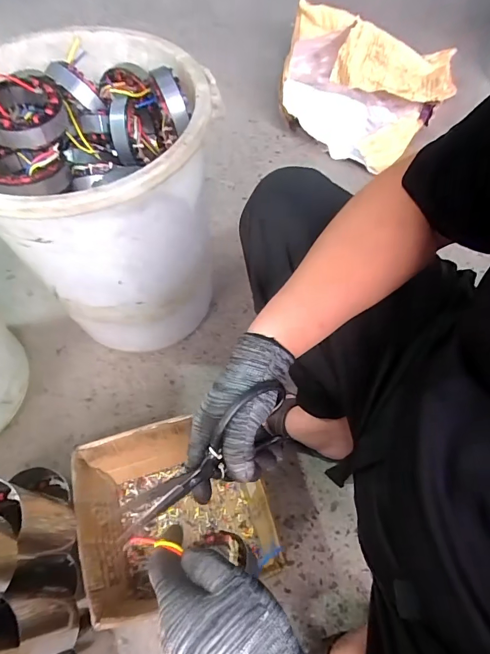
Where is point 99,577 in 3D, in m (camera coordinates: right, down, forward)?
(-0.227, 0.393, 0.587)

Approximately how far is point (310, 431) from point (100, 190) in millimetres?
509

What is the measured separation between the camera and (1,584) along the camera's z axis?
443mm

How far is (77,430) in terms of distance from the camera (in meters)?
0.85

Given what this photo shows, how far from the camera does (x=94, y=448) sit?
68.0cm

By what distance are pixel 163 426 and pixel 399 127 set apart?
1.10 m

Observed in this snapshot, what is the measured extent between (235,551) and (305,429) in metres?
0.31

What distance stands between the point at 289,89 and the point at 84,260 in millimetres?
945

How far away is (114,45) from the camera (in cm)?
72.0

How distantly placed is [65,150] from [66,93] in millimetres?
79

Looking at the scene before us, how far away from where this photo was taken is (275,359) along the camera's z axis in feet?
1.25

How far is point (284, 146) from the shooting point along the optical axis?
4.370ft

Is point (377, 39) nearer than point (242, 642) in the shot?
No

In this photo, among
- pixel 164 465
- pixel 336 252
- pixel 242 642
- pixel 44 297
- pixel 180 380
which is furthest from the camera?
pixel 44 297

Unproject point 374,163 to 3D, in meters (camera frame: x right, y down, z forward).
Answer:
(0.388, -0.472, 1.220)

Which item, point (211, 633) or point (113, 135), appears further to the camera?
point (113, 135)

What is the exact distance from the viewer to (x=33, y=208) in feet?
1.69

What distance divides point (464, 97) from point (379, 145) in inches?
25.22

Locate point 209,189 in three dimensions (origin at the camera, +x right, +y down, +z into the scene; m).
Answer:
(-0.099, -0.391, 1.220)

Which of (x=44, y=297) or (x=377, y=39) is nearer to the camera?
(x=44, y=297)

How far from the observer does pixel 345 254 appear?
40.8 cm

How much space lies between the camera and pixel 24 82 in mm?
610

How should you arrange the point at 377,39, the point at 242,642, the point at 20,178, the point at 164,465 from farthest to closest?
the point at 377,39, the point at 164,465, the point at 20,178, the point at 242,642
